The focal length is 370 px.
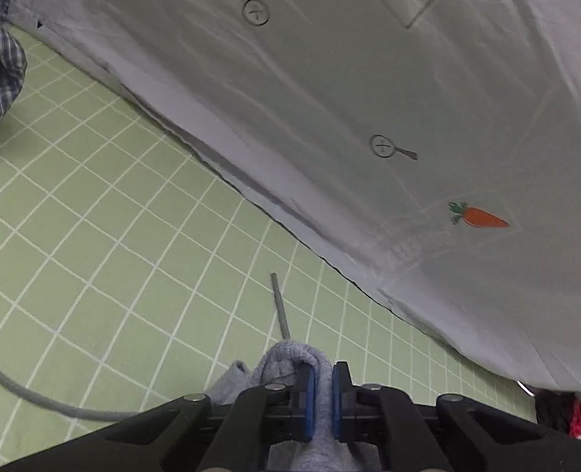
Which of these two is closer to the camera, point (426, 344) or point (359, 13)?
point (359, 13)

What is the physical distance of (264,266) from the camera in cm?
36.2

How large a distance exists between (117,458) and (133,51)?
0.424m

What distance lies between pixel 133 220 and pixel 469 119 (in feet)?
1.018

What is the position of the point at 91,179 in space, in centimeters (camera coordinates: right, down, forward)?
(-17.8, -5.5, 29.4)

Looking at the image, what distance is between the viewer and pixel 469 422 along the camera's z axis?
2.82 inches

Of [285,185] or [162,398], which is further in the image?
[285,185]

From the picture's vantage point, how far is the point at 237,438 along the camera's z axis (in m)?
0.070

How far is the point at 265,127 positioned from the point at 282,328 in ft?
0.700

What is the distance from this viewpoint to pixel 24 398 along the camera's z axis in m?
0.169

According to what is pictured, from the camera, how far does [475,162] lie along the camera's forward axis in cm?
33.2

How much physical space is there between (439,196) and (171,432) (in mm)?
383

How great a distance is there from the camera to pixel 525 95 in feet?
0.824

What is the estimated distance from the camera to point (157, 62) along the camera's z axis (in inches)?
14.33

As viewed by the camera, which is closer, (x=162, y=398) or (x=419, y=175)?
(x=162, y=398)

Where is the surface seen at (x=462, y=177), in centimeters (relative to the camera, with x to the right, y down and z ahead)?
(17.8, -6.6, 35.6)

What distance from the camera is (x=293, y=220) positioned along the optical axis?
42.2 centimetres

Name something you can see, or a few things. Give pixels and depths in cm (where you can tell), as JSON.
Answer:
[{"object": "grey hoodie", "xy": [293, 359]}, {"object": "green grid mat", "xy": [78, 240], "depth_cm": 25.6}]
